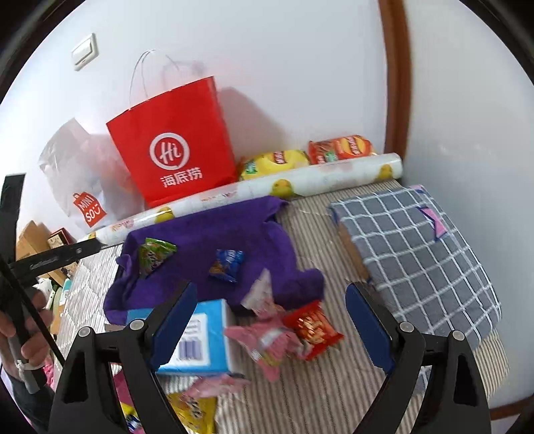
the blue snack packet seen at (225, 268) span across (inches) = 1.6
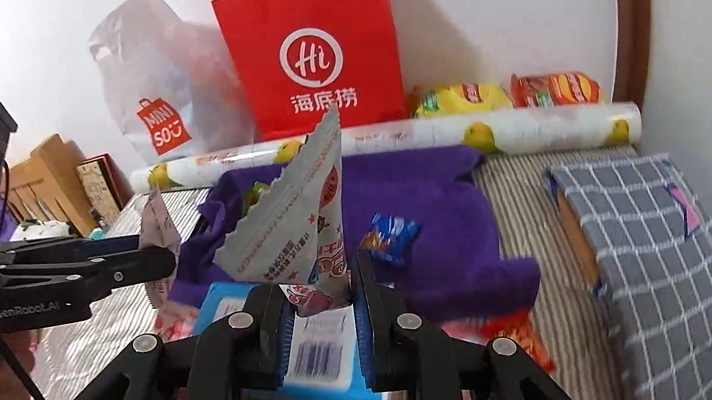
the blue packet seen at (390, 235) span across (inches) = 1.7
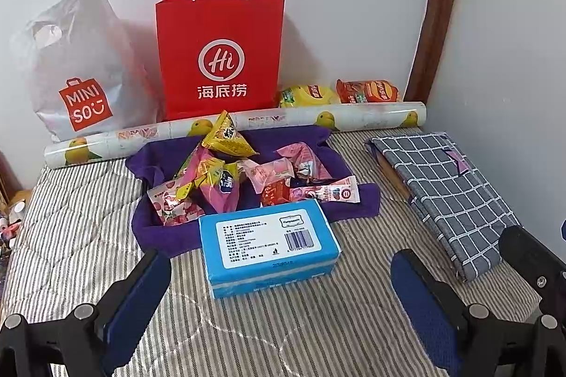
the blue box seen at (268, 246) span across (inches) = 3.9
